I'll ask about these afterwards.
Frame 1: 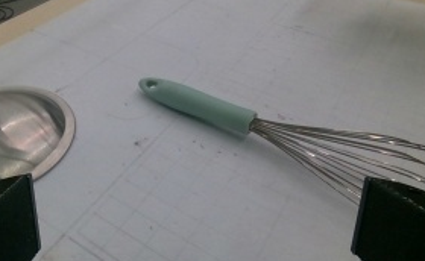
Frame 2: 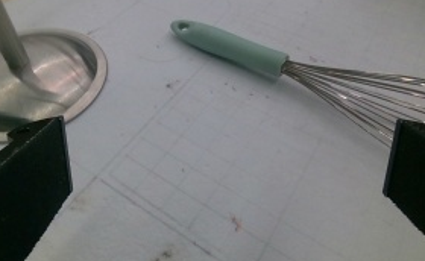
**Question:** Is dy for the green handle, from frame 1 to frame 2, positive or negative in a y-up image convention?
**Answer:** positive

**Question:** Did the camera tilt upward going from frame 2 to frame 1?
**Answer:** yes

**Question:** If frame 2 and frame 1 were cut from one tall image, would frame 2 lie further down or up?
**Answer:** down

